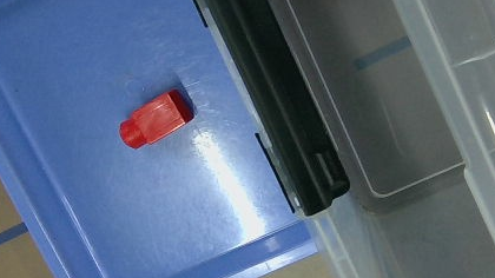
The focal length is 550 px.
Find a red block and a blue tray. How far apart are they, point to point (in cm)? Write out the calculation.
Red block: pixel (167, 113), depth ≈ 45.7 cm
Blue tray: pixel (63, 37), depth ≈ 47.4 cm
Gap in the image plane ≈ 11.6 cm
Depth gap = 47.4 - 45.7 = 1.7 cm
Total distance = sqrt(gap in the image plane^2 + depth gap^2) = sqrt(11.6^2 + 1.7^2) = 11.7 cm
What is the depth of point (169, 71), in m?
0.479
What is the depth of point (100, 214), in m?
0.500
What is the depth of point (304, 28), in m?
0.470
